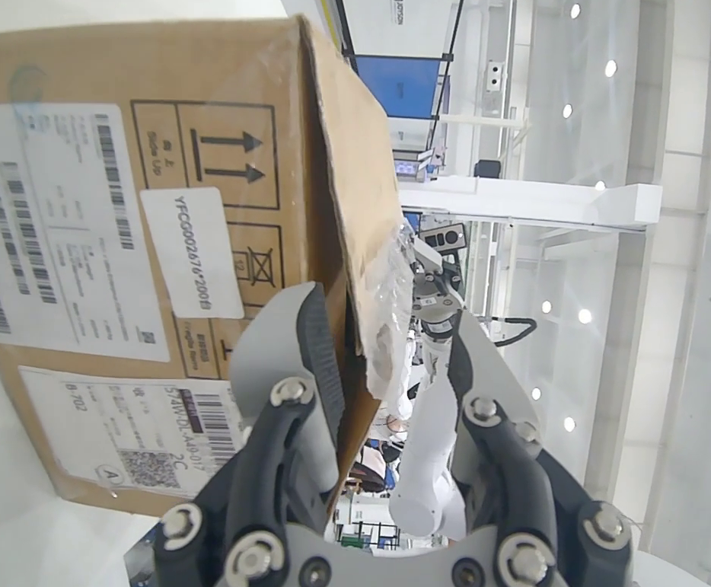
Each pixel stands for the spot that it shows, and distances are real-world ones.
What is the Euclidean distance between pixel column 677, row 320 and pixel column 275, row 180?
Close to 5.83 m.
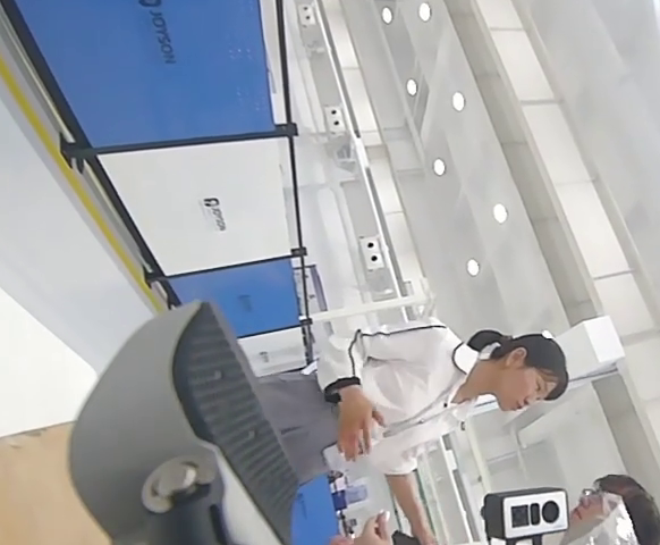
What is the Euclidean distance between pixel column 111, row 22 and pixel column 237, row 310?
Close to 2.68 m.
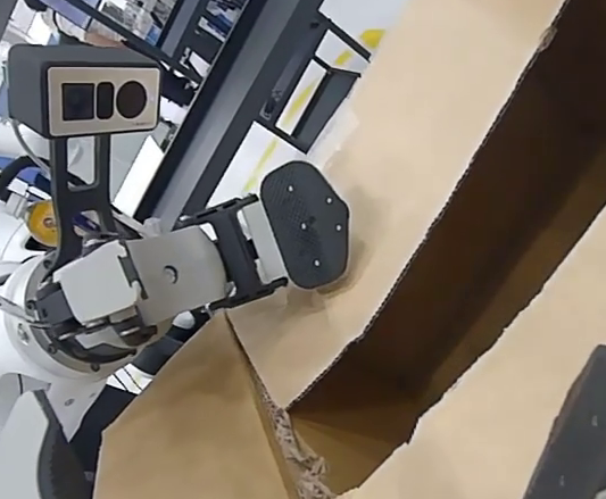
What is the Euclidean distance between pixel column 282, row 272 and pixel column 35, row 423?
Close to 0.18 m.
